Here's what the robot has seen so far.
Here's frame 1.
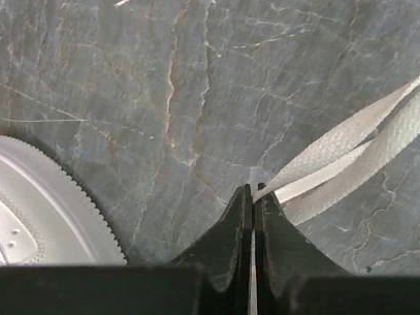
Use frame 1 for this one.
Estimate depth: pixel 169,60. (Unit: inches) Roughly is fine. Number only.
9
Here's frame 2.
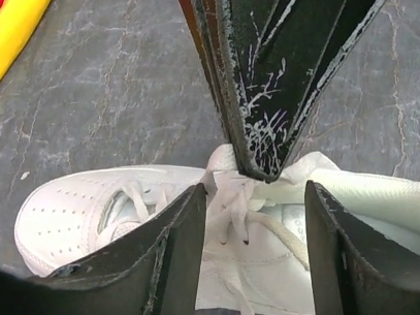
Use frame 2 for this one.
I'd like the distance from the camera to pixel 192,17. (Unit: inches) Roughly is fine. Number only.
5
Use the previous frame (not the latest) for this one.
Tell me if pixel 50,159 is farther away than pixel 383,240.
Yes.
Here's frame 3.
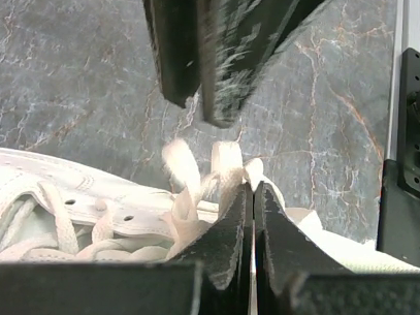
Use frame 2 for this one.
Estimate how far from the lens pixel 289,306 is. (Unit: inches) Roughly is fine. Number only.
7
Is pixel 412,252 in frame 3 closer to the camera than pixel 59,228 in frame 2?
No.
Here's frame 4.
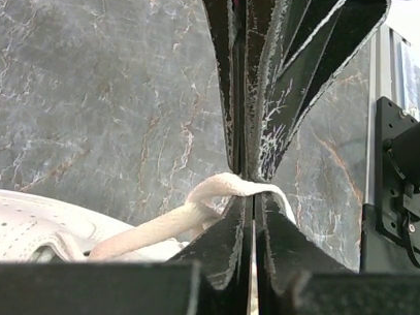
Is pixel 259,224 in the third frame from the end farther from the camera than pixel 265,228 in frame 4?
Yes.
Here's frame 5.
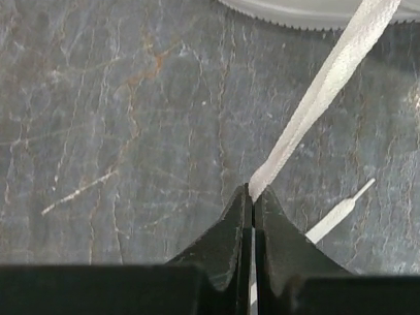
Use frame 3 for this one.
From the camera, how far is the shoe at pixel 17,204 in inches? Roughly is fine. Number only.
7
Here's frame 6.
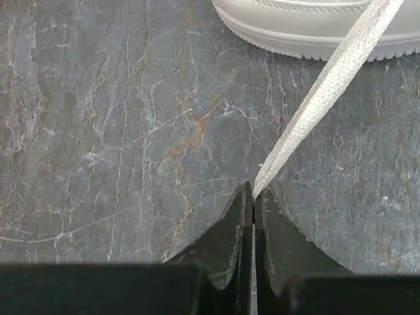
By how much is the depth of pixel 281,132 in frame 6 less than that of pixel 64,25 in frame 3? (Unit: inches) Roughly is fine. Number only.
3
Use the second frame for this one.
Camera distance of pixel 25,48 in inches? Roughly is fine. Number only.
17
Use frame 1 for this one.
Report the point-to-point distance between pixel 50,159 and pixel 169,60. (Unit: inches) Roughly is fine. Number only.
4
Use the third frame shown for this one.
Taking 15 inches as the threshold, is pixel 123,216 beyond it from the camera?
No.
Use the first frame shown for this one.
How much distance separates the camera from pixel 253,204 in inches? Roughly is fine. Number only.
5
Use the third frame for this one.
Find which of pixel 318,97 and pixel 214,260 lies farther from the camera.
pixel 318,97
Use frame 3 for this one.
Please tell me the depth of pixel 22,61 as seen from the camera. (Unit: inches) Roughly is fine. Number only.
11
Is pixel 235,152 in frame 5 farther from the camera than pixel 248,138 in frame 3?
No.
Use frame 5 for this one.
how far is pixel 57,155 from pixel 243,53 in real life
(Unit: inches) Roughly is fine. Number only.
6
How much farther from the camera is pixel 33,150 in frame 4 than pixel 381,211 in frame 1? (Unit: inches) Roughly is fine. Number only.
2
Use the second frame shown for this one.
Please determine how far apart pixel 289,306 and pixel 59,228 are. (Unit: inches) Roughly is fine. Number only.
6
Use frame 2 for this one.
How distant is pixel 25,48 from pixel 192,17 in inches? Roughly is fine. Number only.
14
